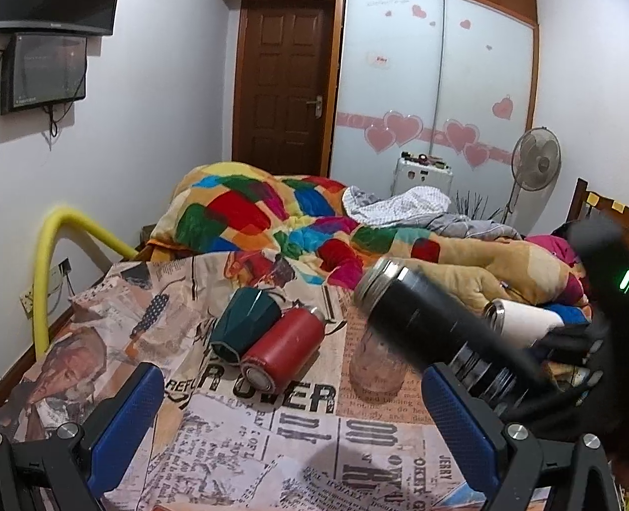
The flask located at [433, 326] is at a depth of 18.0 cm.
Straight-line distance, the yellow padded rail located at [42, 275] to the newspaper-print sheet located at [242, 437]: 110.9 cm.
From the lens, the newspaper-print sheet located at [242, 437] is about 28.1 cm away.
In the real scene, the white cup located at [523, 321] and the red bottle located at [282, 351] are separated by 34.3 cm, point to point.
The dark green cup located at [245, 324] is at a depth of 35.9 cm.
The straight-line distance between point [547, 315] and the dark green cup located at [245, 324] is 44.8 cm.
